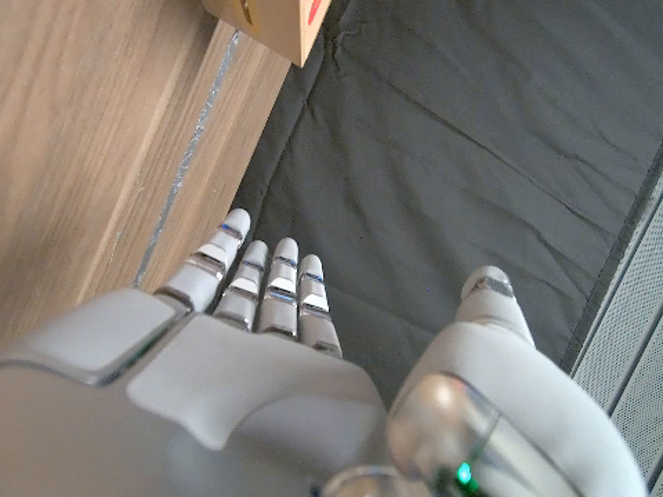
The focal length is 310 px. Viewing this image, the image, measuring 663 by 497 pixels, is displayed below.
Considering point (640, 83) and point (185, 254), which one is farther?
point (640, 83)

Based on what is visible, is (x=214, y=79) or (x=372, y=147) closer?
(x=214, y=79)

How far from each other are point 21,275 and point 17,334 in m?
0.05

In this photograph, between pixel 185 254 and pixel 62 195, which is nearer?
pixel 62 195

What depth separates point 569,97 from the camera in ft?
2.31

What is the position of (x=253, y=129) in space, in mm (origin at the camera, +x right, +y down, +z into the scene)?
(-132, -183, 512)

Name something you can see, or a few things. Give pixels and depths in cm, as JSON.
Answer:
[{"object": "wooden box", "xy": [276, 21], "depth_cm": 21.4}]

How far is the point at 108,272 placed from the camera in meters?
0.27

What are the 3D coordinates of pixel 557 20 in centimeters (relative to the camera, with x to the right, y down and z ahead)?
(47.6, -44.7, 69.3)

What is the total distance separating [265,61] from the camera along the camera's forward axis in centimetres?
44.2

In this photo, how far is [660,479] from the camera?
1.04m

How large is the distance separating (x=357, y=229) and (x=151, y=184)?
1.361ft

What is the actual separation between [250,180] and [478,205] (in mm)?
477

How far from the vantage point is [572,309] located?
72.1 cm

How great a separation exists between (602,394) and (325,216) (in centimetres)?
141.5

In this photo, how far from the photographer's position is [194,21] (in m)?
0.24

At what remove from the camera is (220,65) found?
1.029 feet

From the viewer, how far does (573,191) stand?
71.2 cm
